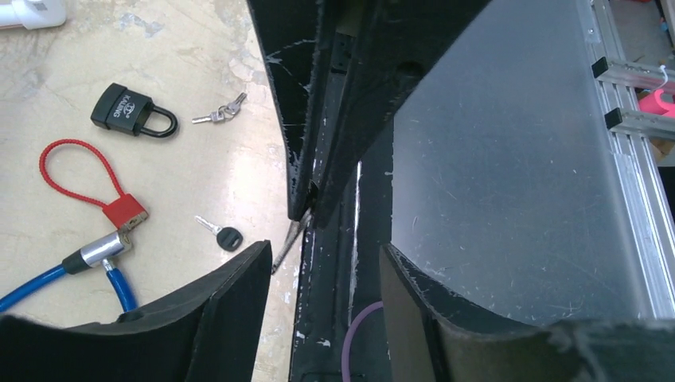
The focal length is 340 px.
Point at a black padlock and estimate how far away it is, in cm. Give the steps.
Location: (122, 109)
Edges: (129, 134), (145, 96)
Apparent span = √((145 - 129)² + (134 - 96)²) = 41 px
Physical span ≈ 5.2 cm
Depth = focal length · physical span / apparent span = 340 · 5.2 / 41 = 43.1 cm
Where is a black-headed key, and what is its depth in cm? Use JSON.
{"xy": [228, 236], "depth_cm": 40.4}
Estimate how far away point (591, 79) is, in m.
0.635
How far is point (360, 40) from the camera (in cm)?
7.8
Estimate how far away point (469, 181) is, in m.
0.499
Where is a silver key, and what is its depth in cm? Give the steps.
Location: (231, 109)
Edges: (227, 113), (246, 94)
Apparent span = √((246 - 227)² + (113 - 94)²) = 27 px
Physical span ≈ 3.8 cm
Depth = focal length · physical span / apparent span = 340 · 3.8 / 27 = 47.9 cm
